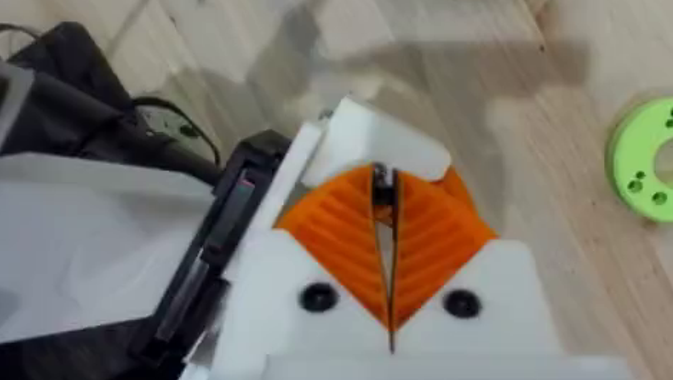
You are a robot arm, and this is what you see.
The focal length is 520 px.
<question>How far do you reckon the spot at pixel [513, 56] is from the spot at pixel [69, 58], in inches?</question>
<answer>~12.9 inches</answer>
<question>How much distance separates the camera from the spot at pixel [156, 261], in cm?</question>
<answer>Roughly 20.2 centimeters from the viewpoint.</answer>
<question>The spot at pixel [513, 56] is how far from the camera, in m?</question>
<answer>I'd estimate 0.365 meters.</answer>
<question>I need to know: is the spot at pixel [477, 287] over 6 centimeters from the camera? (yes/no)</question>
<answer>yes</answer>
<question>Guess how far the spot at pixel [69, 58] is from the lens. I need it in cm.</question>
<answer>Maybe 40.2 centimeters.</answer>
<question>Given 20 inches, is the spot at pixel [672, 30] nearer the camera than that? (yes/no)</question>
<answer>yes</answer>
